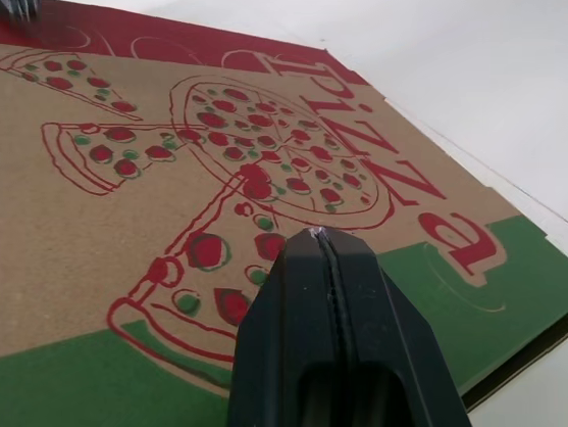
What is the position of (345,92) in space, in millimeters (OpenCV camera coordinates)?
(36, -71, 232)

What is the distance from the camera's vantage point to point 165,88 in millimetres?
156

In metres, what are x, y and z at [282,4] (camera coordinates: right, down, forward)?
(-0.001, -0.204, 0.383)

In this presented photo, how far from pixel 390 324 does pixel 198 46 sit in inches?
7.20

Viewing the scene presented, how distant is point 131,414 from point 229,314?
0.028 meters

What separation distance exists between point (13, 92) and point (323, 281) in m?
0.114

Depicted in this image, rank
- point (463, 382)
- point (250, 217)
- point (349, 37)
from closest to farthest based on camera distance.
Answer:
1. point (463, 382)
2. point (250, 217)
3. point (349, 37)

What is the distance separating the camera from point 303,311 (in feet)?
0.210

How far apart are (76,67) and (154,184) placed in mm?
67

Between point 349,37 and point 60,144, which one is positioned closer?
point 60,144

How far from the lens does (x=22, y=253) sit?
0.084 metres

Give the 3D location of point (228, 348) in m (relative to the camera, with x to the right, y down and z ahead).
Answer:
(-0.012, 0.028, 0.085)

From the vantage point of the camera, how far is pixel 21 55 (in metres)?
0.138

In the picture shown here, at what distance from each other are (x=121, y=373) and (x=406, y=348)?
0.169 ft

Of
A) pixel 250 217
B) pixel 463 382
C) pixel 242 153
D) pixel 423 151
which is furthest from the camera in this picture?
pixel 423 151

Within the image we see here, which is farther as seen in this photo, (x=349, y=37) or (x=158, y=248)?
(x=349, y=37)

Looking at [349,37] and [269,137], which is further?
[349,37]

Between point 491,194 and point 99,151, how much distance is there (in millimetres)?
169

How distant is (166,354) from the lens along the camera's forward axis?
80mm

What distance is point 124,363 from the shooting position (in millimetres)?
76

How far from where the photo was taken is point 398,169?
176 mm

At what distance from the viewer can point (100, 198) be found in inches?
4.02

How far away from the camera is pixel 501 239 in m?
0.154
